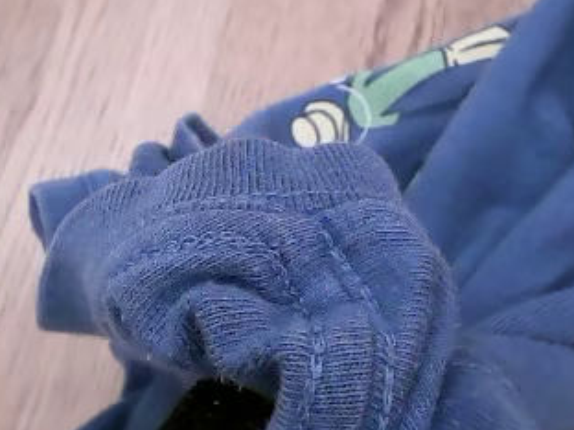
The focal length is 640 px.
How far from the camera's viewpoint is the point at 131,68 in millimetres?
245

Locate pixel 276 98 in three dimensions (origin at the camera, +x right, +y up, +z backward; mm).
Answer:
(-3, 43, -235)

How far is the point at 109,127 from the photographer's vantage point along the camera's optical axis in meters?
0.237

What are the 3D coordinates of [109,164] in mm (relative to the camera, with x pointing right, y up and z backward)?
(-61, 18, -232)

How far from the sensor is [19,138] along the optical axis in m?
0.238

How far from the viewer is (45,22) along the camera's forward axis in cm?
25.5

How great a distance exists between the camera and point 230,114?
0.769 feet

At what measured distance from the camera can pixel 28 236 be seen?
0.740 ft

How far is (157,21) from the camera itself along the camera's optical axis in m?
0.252

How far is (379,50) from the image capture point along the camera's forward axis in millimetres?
239

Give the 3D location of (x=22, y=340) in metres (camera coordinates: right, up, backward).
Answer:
(-0.081, -0.039, -0.213)

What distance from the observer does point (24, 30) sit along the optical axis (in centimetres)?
25.5
